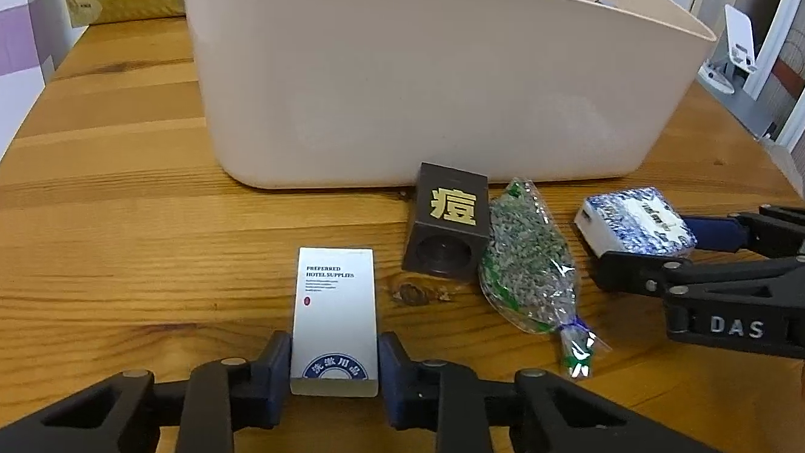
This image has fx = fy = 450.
Does the white box at (336,345) have a width larger than 0.04 meters? Answer yes or no.

No.

The spot occupied by the blue-and-white patterned pack at (632,219) is where the white box at (336,345) needs to end up; what move in the camera's left/right, up/down and forward/back directions gets it there?

Right by 0.152 meters, up by 0.045 meters and forward by 0.047 meters.

